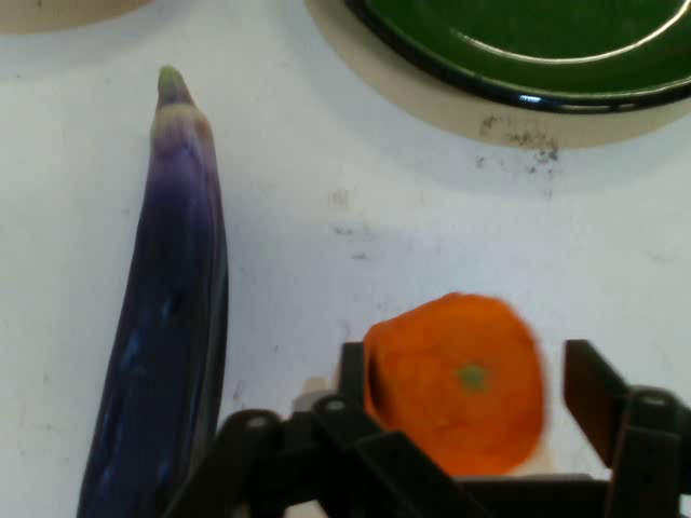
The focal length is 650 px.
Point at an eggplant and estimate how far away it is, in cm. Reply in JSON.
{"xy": [157, 421], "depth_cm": 22.1}
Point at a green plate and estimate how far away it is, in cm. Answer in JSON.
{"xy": [581, 56], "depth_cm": 28.4}
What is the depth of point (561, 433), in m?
0.255
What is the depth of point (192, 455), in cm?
22.4
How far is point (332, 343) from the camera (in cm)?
26.2
